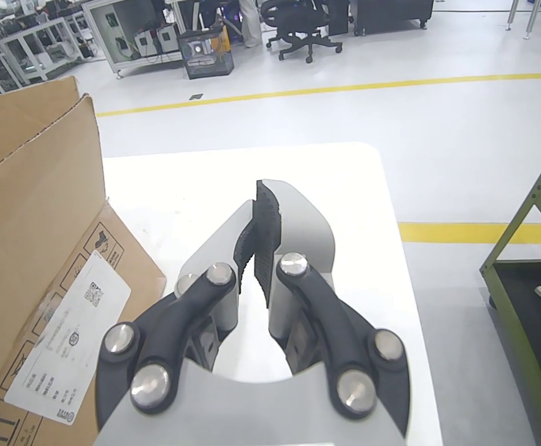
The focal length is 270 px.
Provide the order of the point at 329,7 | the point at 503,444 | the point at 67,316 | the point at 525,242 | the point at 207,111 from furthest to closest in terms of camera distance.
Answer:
1. the point at 329,7
2. the point at 207,111
3. the point at 525,242
4. the point at 503,444
5. the point at 67,316

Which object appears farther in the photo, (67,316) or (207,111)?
(207,111)

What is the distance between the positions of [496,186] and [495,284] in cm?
61.1

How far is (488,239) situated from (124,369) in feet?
4.238

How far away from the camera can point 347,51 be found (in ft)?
8.343

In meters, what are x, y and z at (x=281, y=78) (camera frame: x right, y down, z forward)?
(0.077, -1.284, 2.335)

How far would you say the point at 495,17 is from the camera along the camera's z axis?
267.2cm

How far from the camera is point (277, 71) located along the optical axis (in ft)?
8.052

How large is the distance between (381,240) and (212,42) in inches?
111.05

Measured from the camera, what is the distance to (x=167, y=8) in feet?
9.651

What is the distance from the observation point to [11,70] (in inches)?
137.83

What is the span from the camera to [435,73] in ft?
6.490

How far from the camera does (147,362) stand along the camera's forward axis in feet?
0.205

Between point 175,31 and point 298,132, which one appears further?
point 175,31

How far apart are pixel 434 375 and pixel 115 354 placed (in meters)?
0.953

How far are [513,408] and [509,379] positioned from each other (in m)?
0.072

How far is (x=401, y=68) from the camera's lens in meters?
2.112

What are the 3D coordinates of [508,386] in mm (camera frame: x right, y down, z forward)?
(630, 436, 715)

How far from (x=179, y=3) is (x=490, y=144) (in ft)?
9.959

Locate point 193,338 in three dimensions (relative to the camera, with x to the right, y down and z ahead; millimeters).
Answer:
(-21, 31, 73)

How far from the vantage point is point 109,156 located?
6.106ft

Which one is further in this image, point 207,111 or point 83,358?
point 207,111

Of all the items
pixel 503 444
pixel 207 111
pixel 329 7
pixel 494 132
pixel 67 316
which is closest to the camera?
pixel 67 316
